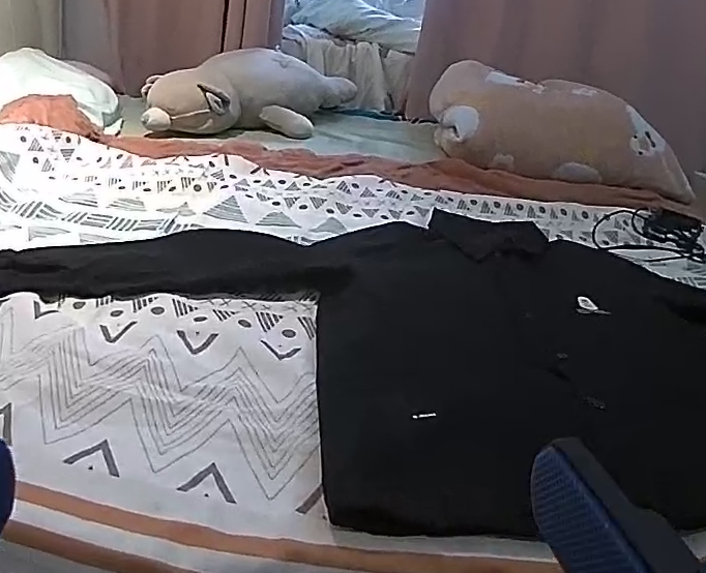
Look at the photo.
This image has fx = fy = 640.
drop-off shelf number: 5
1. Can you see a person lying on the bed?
No, there is no person on the bed.
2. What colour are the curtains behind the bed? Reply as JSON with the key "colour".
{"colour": "pink"}
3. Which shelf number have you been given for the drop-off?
The drop-off shelf number is 5.
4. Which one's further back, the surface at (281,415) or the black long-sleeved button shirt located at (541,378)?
The black long-sleeved button shirt located at (541,378) is the farther one.
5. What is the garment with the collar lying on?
It is lying on the patterned bedspread on the bed.
